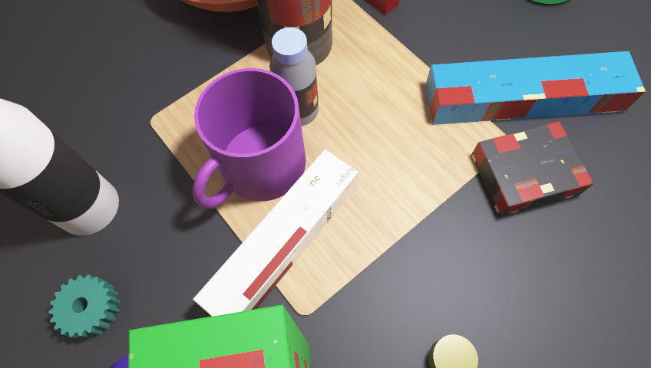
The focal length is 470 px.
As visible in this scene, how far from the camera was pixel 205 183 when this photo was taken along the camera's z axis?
38.2cm

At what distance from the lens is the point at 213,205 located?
41.6 cm

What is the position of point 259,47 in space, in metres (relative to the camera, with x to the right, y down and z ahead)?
(-0.076, -0.157, 0.535)

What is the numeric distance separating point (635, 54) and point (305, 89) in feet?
1.23

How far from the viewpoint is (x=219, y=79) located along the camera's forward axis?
399mm

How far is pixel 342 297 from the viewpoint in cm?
41.9

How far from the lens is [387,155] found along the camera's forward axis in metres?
0.47

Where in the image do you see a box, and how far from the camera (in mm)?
(279, 238), 403 mm

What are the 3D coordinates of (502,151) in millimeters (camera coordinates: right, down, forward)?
(167, -31, 440)

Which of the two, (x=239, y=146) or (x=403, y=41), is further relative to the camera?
(x=403, y=41)

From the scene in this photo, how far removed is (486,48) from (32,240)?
1.681ft

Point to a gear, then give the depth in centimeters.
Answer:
(75, 303), 40.8 centimeters

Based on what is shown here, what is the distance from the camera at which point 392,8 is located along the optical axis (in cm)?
54.8

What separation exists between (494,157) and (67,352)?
42.1 cm

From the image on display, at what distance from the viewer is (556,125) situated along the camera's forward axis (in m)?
0.45

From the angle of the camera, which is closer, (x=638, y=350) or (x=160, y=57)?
(x=638, y=350)

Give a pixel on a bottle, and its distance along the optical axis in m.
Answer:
(296, 70), 0.412 m

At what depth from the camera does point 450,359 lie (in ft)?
1.24

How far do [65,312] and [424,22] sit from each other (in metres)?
0.47

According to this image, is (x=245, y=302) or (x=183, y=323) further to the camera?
(x=245, y=302)
